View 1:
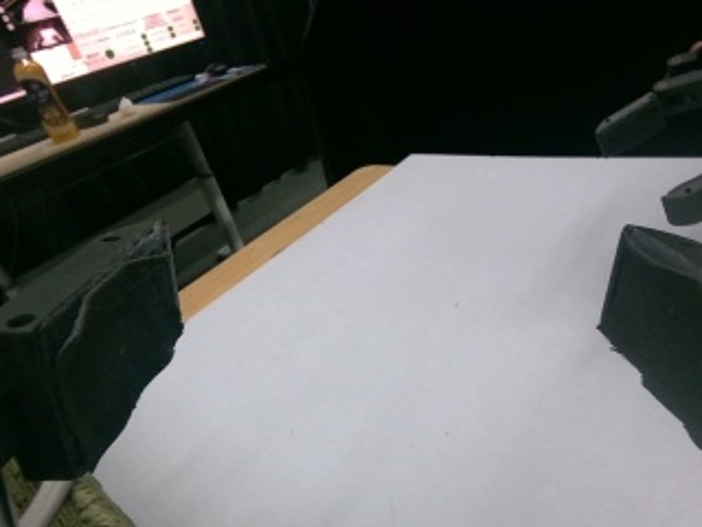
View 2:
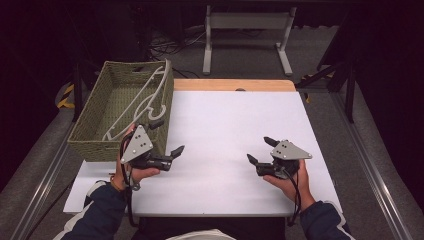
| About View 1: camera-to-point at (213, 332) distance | 0.43 meters. |
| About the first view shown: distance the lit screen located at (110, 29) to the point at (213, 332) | 1.54 meters. |
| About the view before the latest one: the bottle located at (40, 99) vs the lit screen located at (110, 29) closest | The bottle. |
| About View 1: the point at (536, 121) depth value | 0.94 meters. |
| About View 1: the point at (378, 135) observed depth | 1.33 meters. |
